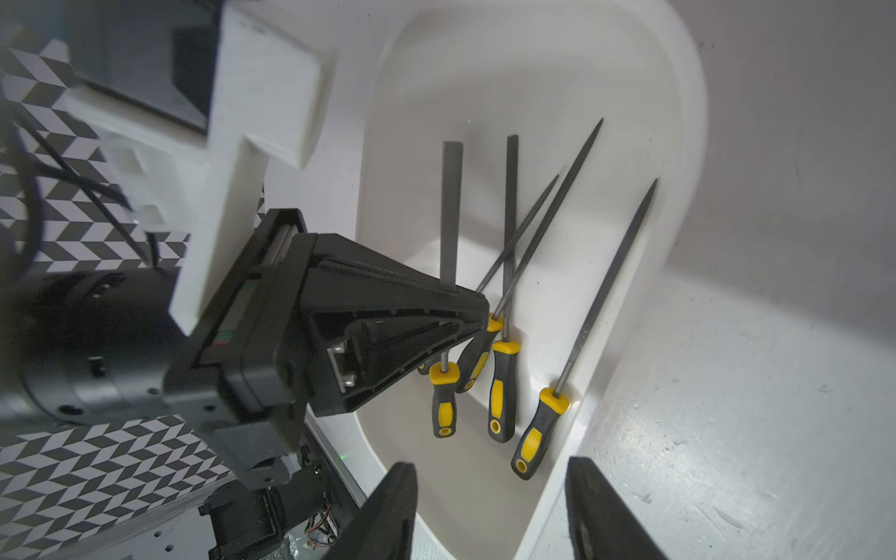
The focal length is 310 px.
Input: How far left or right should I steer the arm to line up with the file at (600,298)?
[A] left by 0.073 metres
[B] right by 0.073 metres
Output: [B] right by 0.073 metres
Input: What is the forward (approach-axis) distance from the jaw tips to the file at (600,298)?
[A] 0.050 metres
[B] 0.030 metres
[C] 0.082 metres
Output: [C] 0.082 metres
